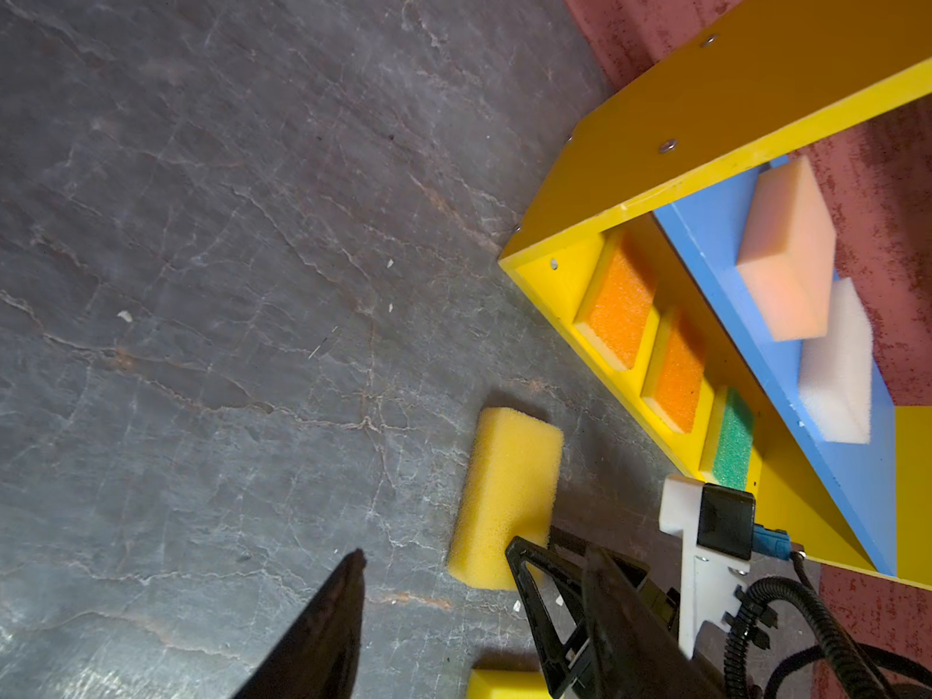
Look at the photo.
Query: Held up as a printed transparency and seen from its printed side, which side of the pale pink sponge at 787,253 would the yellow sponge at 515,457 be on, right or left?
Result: Left
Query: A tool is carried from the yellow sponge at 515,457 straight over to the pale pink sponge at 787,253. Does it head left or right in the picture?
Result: Right
